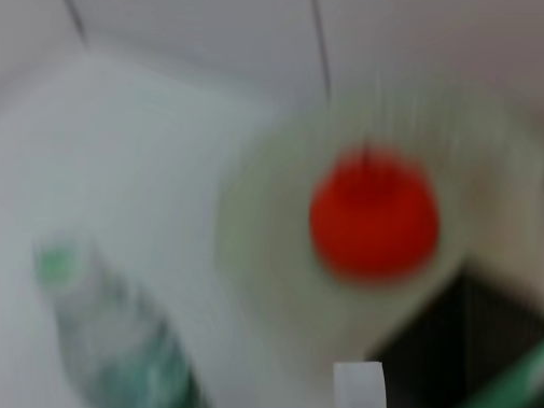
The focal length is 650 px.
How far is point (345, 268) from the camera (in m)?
0.44
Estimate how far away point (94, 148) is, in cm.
71.6
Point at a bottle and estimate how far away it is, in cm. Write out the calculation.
Pixel: (134, 371)
Opposite edges: (72, 384), (171, 325)
Size in the image = sqrt((171 - 72)**2 + (384 - 325)**2) = 115 px
Real size ~ 6.0 cm
Distance = focal length * real size / size in the image = 650 * 6.0 / 115 = 33.9 cm
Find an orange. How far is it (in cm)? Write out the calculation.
Pixel: (376, 214)
Opposite edges: (308, 214), (436, 214)
Size in the image = 436 - 308 = 128 px
Real size ~ 8.7 cm
Distance = focal length * real size / size in the image = 650 * 8.7 / 128 = 44.2 cm
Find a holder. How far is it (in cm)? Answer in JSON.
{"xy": [461, 371], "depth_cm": 35.2}
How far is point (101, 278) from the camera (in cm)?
30.9
